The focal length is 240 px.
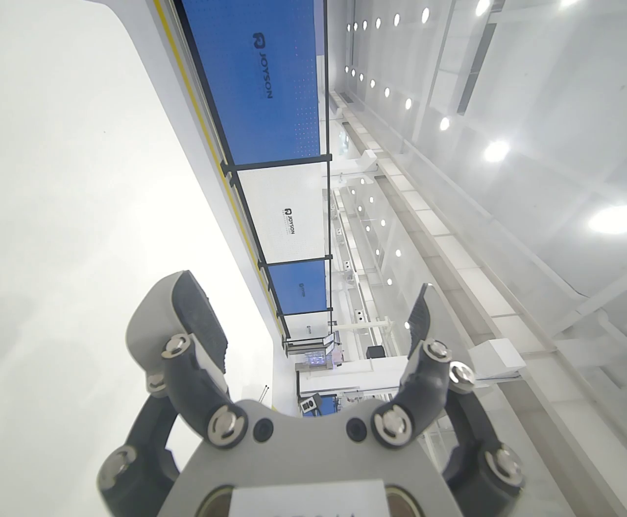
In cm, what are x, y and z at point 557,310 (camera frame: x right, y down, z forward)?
(361.1, 54.7, 314.9)

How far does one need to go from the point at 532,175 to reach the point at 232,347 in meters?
4.604

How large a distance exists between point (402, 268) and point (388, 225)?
1.276m

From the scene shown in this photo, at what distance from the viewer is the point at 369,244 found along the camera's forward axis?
22.974 feet

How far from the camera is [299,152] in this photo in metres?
2.201

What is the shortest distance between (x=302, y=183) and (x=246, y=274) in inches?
45.08

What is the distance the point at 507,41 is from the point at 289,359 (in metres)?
6.116

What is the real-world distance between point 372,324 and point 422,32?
6617mm

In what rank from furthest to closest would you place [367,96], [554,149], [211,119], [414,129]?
[367,96]
[414,129]
[554,149]
[211,119]

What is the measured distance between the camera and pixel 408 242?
5.618m

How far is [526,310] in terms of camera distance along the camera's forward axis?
355.9 cm

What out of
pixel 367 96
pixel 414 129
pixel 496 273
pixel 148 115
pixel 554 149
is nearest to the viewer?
pixel 148 115

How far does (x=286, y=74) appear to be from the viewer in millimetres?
1799

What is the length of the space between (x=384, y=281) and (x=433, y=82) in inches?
181.86

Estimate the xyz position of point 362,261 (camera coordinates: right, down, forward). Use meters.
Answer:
(1.606, -0.342, 6.779)

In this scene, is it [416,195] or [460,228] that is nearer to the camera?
[460,228]

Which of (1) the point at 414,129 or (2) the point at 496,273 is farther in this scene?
(1) the point at 414,129

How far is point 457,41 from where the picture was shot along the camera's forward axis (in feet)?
12.855

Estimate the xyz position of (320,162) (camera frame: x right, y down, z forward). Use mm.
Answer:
(90, -1072, 2133)

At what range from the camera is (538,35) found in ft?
8.897

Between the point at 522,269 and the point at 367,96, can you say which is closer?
the point at 522,269

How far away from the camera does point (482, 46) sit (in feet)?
11.484

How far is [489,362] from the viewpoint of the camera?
11.295ft
